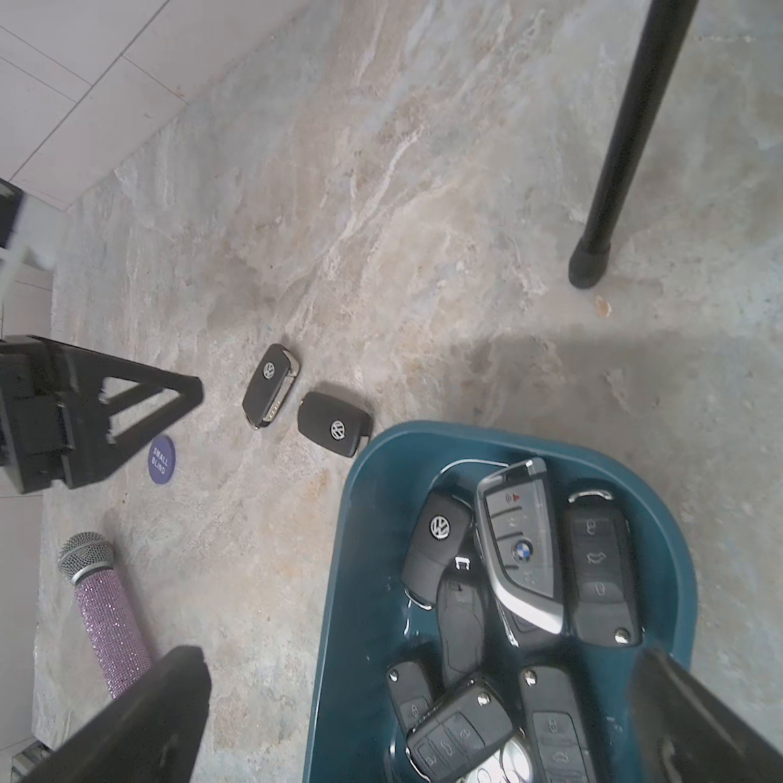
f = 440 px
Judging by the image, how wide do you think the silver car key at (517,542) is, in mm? approximately 38 mm
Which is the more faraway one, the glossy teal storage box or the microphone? the microphone
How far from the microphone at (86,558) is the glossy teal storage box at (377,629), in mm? approximately 404 mm
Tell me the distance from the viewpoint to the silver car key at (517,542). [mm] approximately 223 mm
